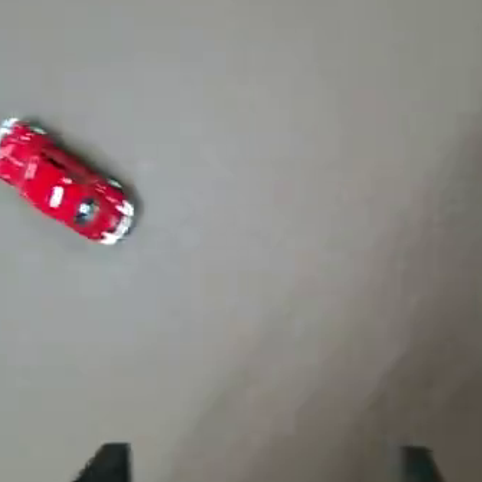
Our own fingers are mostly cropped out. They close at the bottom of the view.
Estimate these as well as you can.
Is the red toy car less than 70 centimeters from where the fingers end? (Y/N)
Y.
